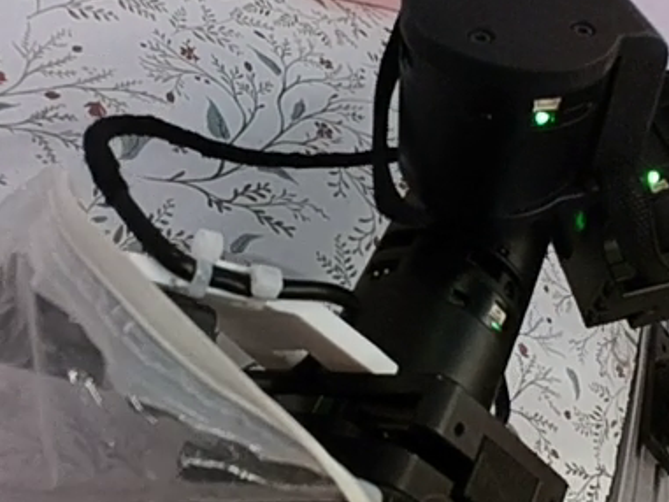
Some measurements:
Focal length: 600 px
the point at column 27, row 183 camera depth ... 23 cm
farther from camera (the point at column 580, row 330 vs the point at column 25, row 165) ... the point at column 580, row 330
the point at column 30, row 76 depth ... 27 cm
